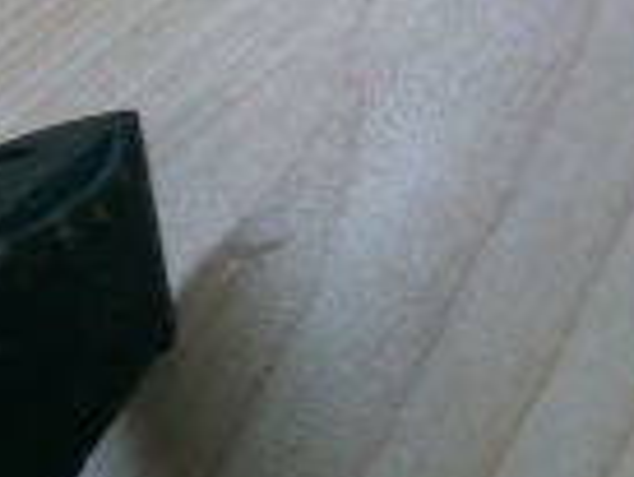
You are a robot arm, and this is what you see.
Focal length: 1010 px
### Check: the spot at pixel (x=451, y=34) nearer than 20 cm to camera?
Yes

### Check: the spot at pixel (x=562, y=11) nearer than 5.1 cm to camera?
No

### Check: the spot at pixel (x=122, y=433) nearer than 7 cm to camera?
No

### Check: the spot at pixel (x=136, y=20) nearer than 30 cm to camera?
Yes

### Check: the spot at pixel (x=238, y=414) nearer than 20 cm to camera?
Yes

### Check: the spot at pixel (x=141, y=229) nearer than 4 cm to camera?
No

